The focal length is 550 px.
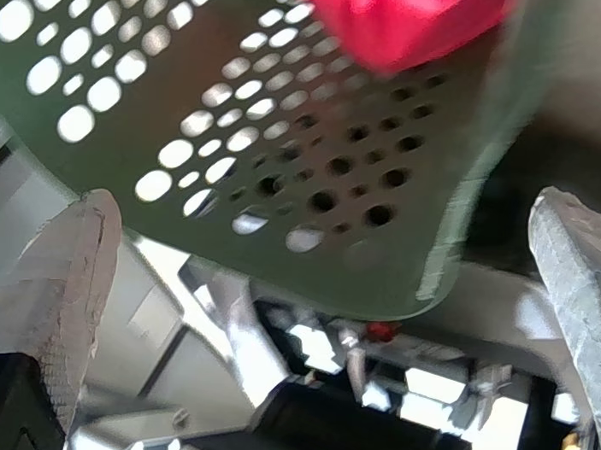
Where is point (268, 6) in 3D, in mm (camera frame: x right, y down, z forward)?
(-26, -179, 452)

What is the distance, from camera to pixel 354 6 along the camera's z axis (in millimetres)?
302

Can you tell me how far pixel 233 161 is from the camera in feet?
1.30

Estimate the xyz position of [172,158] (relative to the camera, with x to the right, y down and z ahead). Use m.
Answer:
(-0.092, -0.047, 0.390)

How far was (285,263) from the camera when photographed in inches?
13.35

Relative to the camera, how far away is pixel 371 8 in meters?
0.30

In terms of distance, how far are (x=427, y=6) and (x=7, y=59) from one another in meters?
0.24

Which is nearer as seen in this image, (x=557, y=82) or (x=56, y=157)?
(x=56, y=157)

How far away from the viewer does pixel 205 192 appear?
381 mm

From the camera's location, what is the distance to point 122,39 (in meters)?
0.38

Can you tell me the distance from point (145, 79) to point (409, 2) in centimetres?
20.4

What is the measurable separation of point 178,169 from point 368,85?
0.502 ft

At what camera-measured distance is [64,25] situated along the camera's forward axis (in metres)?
0.34

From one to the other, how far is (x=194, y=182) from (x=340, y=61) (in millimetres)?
151

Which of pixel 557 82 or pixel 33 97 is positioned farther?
pixel 557 82

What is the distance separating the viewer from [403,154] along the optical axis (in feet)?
1.21

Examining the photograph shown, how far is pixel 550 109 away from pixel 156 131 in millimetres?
356

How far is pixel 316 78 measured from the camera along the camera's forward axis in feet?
1.39

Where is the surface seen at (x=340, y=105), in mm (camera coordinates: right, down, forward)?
(29, -88, 407)

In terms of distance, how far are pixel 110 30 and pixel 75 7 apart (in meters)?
0.03
